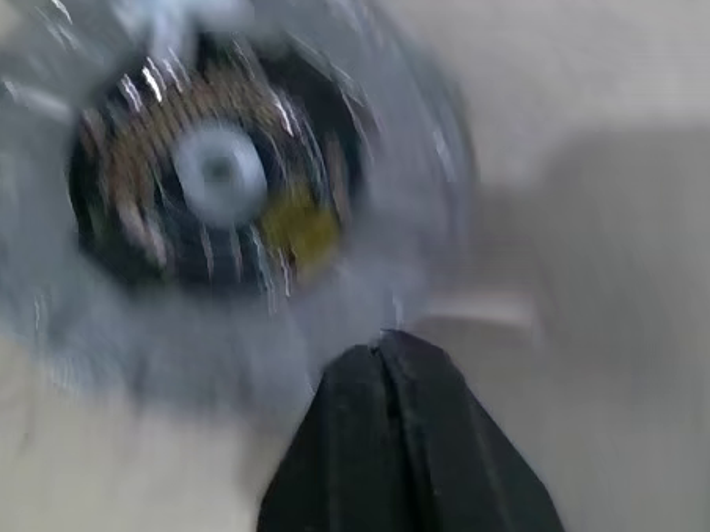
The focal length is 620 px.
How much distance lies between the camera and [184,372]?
0.11m

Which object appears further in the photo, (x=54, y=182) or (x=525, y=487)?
(x=54, y=182)

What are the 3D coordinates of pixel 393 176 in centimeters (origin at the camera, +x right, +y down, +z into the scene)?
(0.7, -1.6, 11.1)

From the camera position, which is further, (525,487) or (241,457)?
(241,457)

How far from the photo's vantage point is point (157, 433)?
112mm

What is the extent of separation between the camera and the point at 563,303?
0.390 feet

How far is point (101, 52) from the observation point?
11.0 cm

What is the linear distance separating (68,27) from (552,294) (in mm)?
100

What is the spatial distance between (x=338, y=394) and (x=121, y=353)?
0.164 feet

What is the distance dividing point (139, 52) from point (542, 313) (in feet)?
0.29

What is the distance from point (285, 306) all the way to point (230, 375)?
0.02 meters

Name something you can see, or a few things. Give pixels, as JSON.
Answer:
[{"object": "pale hub", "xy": [219, 171]}]

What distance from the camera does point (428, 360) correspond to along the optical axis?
8.4 cm

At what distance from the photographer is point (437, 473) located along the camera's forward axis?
2.48 inches

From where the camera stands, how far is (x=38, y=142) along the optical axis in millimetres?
110

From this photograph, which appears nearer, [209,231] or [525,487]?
[525,487]

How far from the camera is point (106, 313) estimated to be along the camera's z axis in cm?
10.8

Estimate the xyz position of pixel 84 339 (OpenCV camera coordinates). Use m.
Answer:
(-0.048, 0.013, 0.107)
